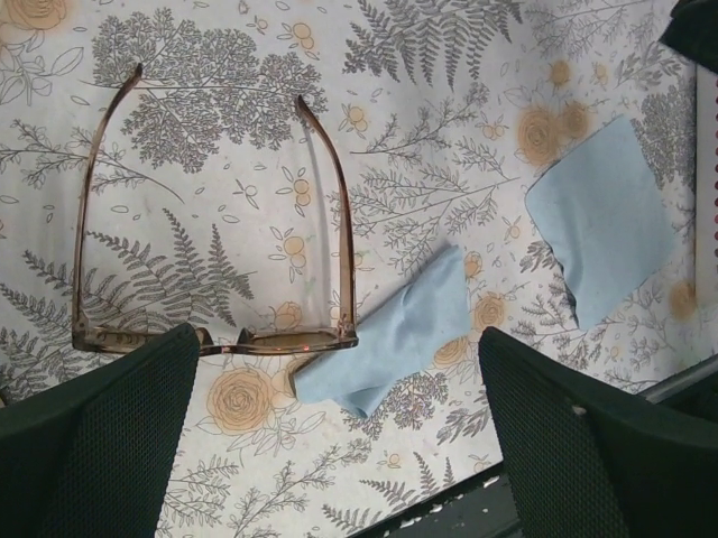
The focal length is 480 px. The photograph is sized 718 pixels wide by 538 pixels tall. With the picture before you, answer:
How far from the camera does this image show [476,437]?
35.7 centimetres

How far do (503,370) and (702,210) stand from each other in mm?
422

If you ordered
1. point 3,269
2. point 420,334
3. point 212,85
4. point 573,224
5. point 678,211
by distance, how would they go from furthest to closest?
1. point 678,211
2. point 573,224
3. point 420,334
4. point 212,85
5. point 3,269

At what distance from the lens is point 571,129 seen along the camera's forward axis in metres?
0.388

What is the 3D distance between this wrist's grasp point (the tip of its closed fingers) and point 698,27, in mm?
160

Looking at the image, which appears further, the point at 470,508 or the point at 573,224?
the point at 573,224

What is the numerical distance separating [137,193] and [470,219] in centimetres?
22.1

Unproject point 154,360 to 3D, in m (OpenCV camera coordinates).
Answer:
(-0.049, 0.022, 0.113)

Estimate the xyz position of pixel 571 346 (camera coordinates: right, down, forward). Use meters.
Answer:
(0.172, 0.063, 0.394)

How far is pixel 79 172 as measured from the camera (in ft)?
0.817

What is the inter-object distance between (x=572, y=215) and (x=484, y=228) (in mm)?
87

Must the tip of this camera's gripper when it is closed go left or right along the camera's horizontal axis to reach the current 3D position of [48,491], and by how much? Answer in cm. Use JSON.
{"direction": "left", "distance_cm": 4.2}

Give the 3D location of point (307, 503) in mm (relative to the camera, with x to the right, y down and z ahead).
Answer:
(-33, 150, 304)

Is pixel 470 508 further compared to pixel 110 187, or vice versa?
pixel 470 508

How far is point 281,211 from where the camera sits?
0.293m

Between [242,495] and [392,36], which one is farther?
[392,36]

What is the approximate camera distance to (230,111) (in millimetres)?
280

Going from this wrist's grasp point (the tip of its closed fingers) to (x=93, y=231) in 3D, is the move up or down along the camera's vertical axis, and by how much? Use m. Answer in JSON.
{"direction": "up", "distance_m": 0.040}

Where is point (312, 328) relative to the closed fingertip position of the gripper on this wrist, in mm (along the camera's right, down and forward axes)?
(-23, 18, 154)

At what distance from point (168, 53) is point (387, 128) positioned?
14.0 centimetres

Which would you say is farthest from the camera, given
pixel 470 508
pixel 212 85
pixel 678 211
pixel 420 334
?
pixel 678 211

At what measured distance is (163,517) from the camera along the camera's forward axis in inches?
10.59

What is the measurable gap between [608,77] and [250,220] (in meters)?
0.323

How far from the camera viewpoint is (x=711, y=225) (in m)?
0.435

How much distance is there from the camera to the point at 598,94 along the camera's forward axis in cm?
39.9

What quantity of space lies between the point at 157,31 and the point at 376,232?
0.173 metres

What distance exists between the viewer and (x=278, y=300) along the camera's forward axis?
29.4 cm
